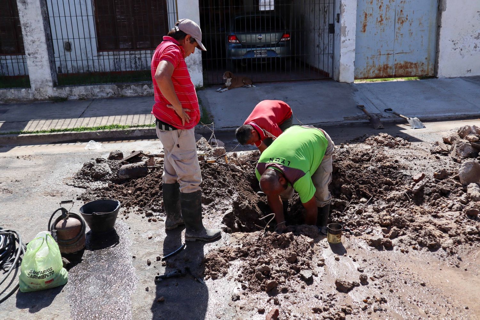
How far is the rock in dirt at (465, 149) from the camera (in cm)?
559.0
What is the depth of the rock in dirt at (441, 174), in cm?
515.2
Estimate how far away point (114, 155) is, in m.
6.645
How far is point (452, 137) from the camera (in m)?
6.320
